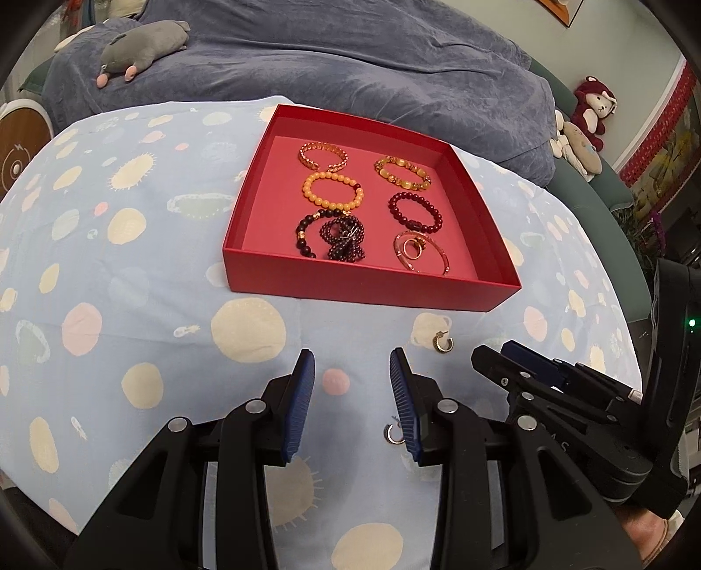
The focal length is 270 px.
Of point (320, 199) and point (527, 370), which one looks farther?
point (320, 199)

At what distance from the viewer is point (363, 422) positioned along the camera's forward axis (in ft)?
0.553

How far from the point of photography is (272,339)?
0.597ft

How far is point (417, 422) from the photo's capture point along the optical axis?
0.242ft

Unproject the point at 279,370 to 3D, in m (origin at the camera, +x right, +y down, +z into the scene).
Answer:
(-0.048, 0.058, 0.172)

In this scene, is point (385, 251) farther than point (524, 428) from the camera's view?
Yes

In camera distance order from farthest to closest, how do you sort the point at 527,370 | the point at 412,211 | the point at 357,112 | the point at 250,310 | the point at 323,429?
the point at 357,112, the point at 412,211, the point at 250,310, the point at 323,429, the point at 527,370

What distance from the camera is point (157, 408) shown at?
0.131 metres

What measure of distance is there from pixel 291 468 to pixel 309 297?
124 millimetres

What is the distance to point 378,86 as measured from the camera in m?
0.712

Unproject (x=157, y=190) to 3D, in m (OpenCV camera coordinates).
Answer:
(-0.205, -0.099, 0.218)

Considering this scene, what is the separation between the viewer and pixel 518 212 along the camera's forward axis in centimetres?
39.7

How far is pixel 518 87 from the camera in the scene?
2.912ft

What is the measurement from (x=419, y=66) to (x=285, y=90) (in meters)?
0.696

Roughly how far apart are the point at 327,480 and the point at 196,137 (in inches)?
15.85

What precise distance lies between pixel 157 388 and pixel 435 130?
1006 mm

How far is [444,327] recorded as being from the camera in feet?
0.744

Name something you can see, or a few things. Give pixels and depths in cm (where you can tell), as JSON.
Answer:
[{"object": "gold hoop earring", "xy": [444, 342]}, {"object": "grey plush", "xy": [145, 48]}, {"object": "blue-grey blanket", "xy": [351, 57], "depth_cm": 84.7}, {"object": "ring", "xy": [413, 249]}, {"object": "light blue cloth", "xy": [132, 307], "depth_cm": 15.7}, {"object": "red box", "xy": [351, 292], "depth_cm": 20.0}]
